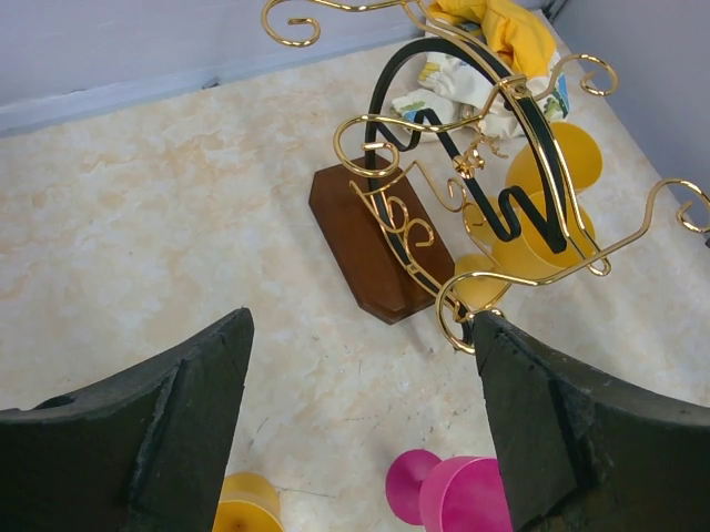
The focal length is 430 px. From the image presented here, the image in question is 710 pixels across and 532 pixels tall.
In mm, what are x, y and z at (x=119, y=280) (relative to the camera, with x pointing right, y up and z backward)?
(-265, -16, -471)

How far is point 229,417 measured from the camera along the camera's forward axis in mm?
126

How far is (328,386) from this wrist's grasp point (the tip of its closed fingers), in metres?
0.354

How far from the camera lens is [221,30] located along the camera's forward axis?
54.4 cm

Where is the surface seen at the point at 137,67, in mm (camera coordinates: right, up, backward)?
(-279, 249, -534)

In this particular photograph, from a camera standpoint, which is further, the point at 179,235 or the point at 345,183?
the point at 345,183

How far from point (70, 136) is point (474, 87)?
51.7 cm

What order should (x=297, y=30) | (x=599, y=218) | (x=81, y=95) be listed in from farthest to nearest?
(x=599, y=218), (x=297, y=30), (x=81, y=95)

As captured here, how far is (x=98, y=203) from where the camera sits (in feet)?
1.619

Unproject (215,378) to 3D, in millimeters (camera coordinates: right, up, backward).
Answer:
(-38, -30, -115)

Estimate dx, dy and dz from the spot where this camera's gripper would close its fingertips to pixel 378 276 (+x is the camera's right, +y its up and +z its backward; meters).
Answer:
(0.021, 0.007, -0.371)

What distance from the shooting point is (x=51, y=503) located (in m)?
0.059

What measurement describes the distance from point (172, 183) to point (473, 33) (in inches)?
18.98

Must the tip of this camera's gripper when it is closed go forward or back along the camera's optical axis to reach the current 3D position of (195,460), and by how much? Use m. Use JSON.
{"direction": "back", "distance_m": 0.048}

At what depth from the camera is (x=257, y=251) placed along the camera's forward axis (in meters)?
0.516

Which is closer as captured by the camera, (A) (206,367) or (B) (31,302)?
(A) (206,367)

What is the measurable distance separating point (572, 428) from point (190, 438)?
3.17 inches

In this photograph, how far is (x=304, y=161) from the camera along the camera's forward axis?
0.570 meters

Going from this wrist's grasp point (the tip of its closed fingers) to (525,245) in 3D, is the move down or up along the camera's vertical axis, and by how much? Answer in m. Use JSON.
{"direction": "up", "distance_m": 0.039}

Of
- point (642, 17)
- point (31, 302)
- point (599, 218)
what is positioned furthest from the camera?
point (642, 17)

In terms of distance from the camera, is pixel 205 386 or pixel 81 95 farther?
pixel 81 95

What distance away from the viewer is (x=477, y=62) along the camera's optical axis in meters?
0.299

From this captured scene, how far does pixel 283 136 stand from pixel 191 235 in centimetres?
18.0

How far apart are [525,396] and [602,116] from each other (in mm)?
775

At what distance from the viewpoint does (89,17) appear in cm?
45.6

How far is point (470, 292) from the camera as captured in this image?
54.7 cm

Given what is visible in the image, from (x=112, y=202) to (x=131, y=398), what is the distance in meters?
0.497
